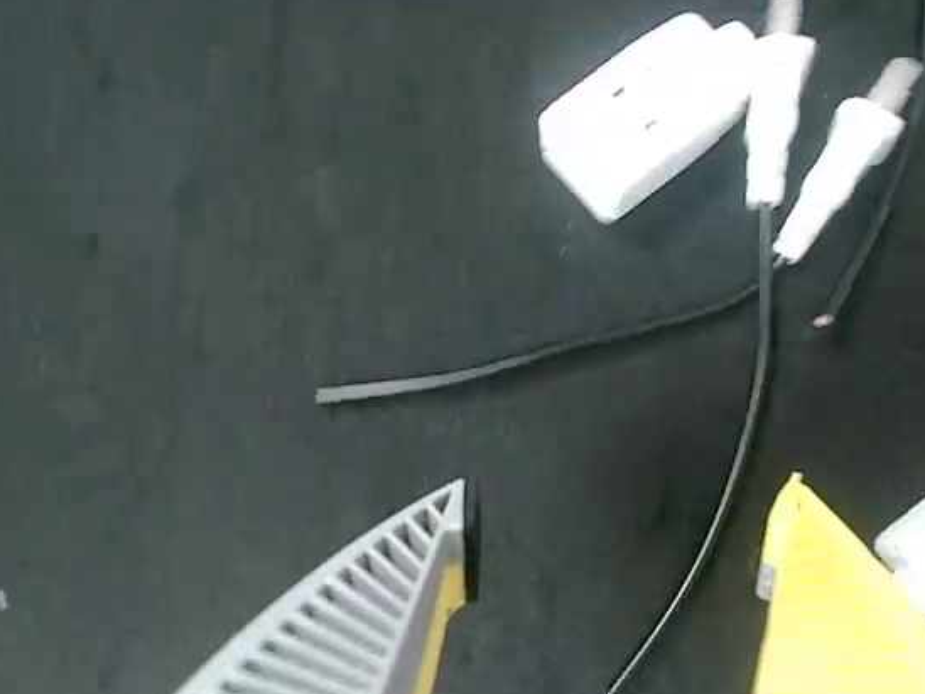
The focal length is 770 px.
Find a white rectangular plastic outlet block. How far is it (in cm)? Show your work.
Position in the image: (667, 98)
Edges: (561, 179), (751, 34)
Span in the image = √((751 - 561)² + (179 - 34)²) = 239 px
Physical span ≈ 5.8 cm
Depth = focal length · physical span / span in the image = 770 · 5.8 / 239 = 18.7 cm
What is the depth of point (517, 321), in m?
0.200
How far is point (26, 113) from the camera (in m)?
0.222
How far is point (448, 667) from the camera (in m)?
0.186
